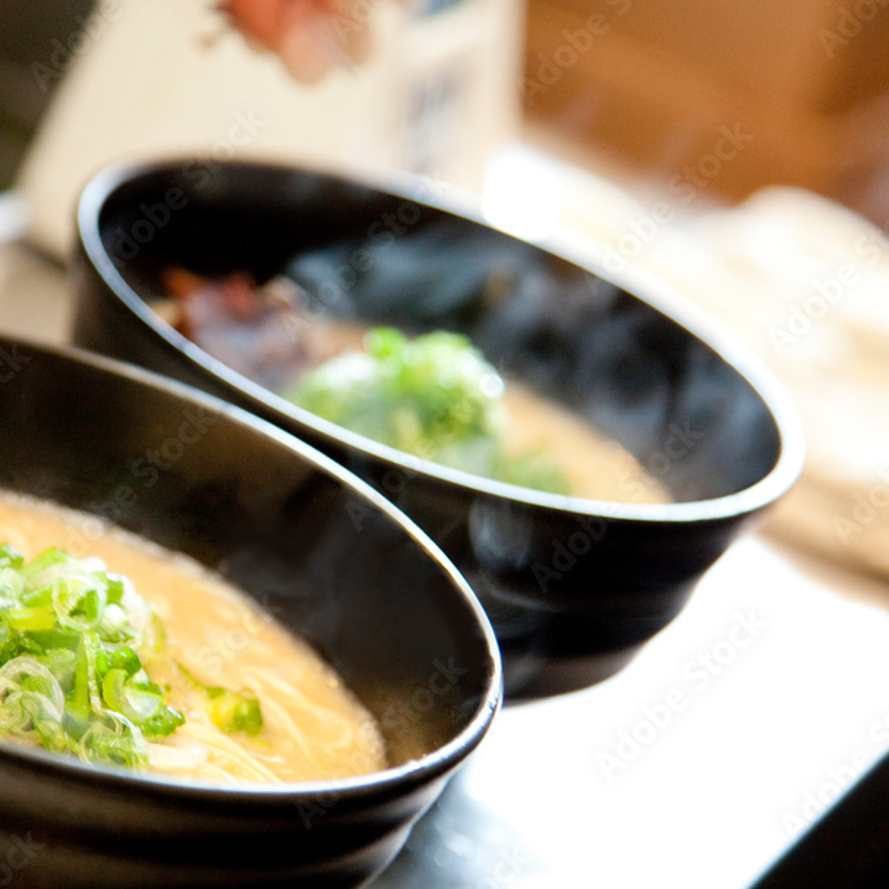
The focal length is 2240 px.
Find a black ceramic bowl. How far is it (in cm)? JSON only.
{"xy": [529, 331], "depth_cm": 68.9}
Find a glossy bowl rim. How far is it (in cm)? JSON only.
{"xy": [19, 750], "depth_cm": 40.0}
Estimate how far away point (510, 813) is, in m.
0.59
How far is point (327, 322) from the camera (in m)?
0.70
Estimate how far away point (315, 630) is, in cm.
54.0
